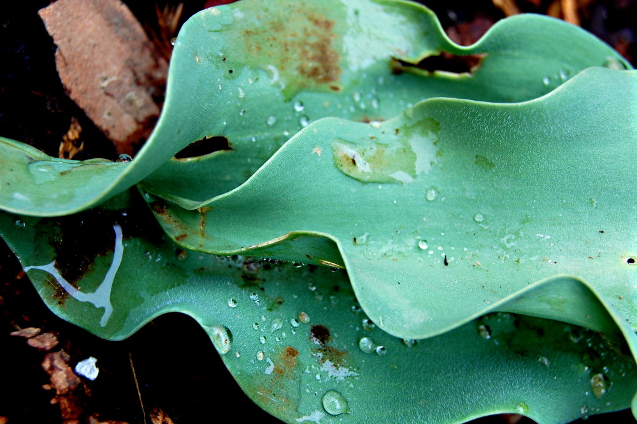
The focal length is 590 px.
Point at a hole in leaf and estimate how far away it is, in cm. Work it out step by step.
Position in the image: (441, 64)
Endpoints: (392, 66), (481, 62)
Size in the image = sqrt((481 - 392)^2 + (66 - 62)^2) = 89 px
Real size: about 2.3 cm
Depth = focal length * real size / size in the image = 590 * 2.3 / 89 = 15.2 cm
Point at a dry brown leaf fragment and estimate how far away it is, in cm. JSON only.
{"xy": [60, 372], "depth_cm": 11.8}
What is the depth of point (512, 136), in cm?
11.9
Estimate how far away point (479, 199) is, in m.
0.118
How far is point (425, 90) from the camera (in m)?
0.143
